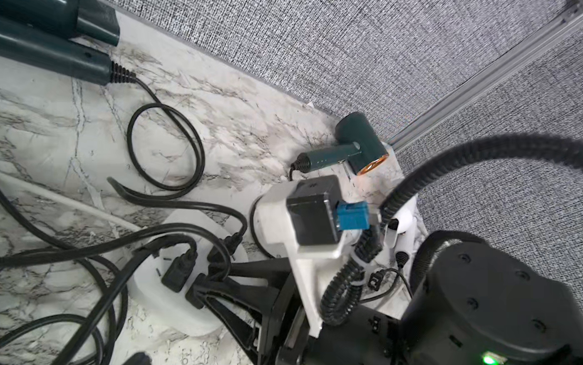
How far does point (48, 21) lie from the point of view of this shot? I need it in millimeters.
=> Estimated at 266 millimeters.
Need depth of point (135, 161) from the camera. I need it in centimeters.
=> It's 28.2 centimeters away.
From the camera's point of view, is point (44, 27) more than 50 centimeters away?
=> no
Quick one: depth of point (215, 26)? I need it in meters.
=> Around 0.479 meters.
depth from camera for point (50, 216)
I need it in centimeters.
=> Somewhere near 21.5 centimeters.
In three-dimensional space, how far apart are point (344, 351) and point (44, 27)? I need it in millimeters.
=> Roughly 374 millimeters.
